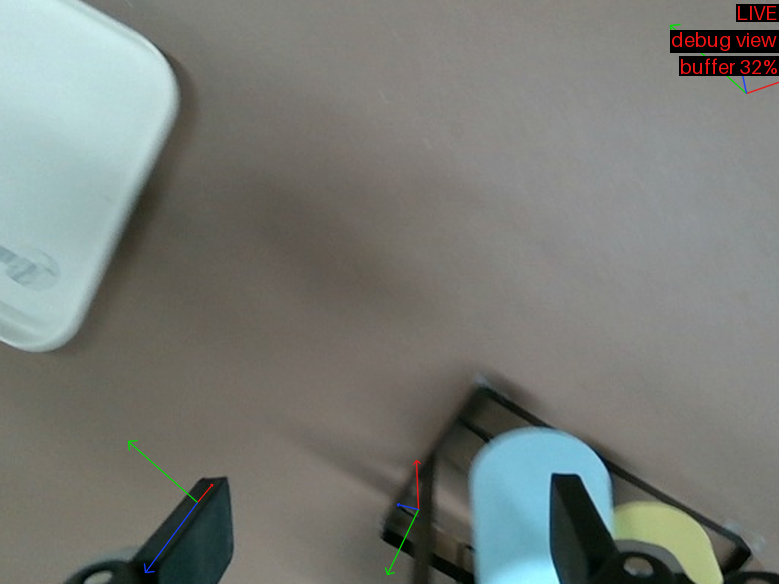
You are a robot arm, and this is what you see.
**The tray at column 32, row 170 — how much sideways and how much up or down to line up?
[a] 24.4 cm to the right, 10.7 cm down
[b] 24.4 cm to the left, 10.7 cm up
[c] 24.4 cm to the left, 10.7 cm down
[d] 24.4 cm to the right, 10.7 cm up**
[b] 24.4 cm to the left, 10.7 cm up

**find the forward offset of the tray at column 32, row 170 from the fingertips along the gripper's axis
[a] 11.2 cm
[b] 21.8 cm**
[b] 21.8 cm

